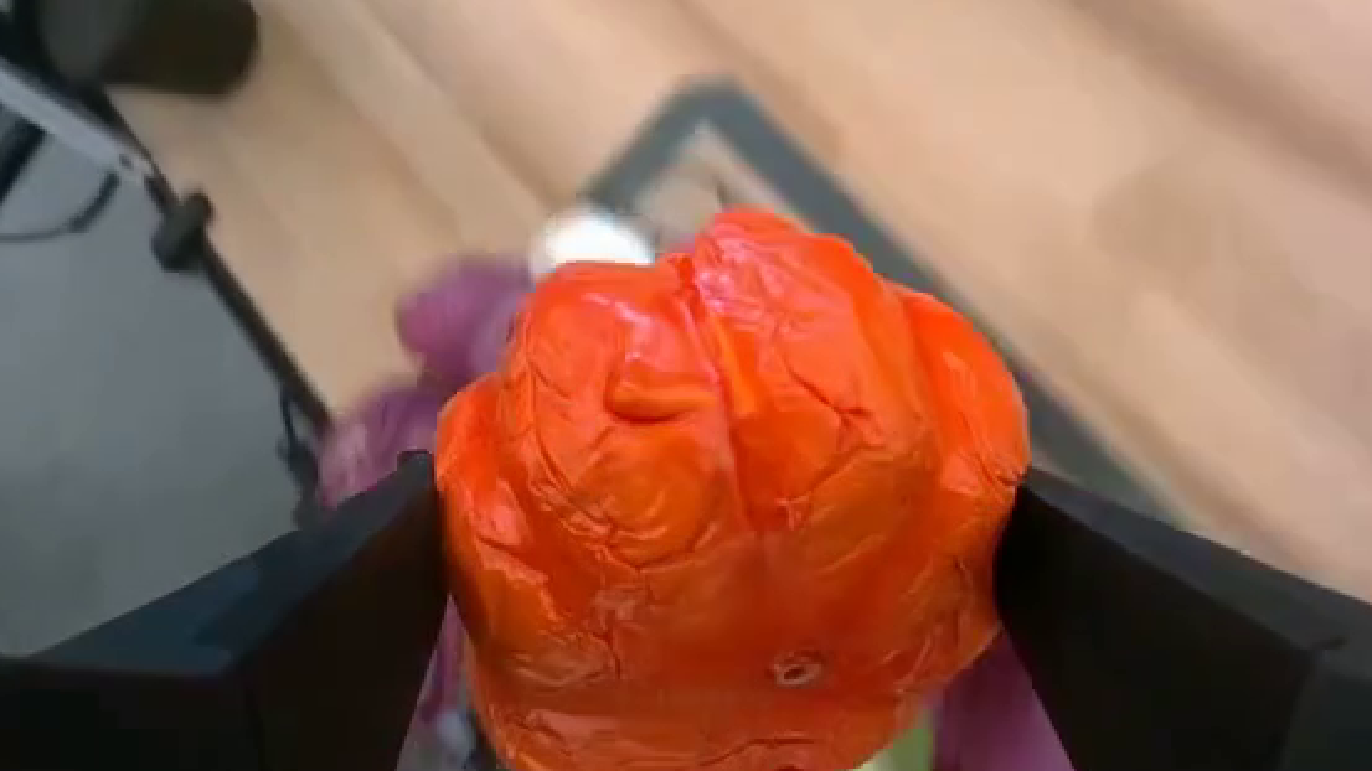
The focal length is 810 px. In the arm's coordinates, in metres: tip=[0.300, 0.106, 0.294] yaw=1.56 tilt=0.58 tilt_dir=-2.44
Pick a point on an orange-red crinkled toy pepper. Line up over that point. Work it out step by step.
Orange-red crinkled toy pepper: pixel (728, 492)
Going straight down, the gripper lands at: (728, 486)
Gap right in the image ≈ 0.008 m
Gap up in the image ≈ 0.002 m
Image right, in the arm's axes = (cos(yaw), sin(yaw)) = (cos(1.56), sin(1.56)) = (0.011, 1.000)
Image up, in the arm's axes = (-sin(yaw), cos(yaw)) = (-1.000, 0.011)
Move = gap right × image right + gap up × image up = 0.008 × (0.011, 1.000) + 0.002 × (-1.000, 0.011) = (-0.002, 0.008) m
Target = tip + move = (0.300, 0.106) + (-0.002, 0.008) = (0.298, 0.114) m
Length of the move = √((-0.002)² + 0.008²) = 0.008 m
Lined up before the move (within 0.02 m)? 0.008 < 0.02, so yes
